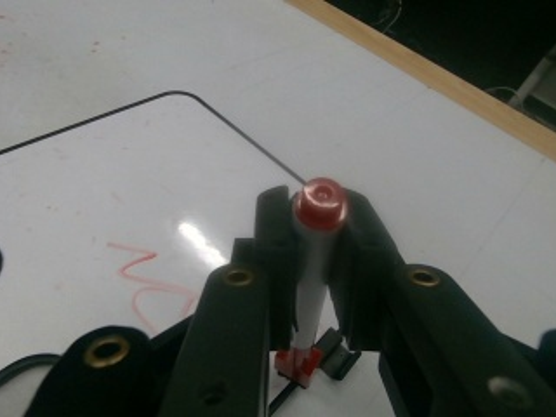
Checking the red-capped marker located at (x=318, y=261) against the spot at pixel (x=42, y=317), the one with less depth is the red-capped marker located at (x=318, y=261).
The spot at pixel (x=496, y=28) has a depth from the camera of 143 centimetres.
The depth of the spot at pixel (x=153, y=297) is 18 centimetres.
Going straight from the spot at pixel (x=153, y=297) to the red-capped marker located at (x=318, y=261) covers 11 centimetres.
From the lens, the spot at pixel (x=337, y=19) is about 47 centimetres away.
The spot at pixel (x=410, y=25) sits 167 centimetres from the camera.
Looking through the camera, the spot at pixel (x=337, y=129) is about 30 centimetres away.
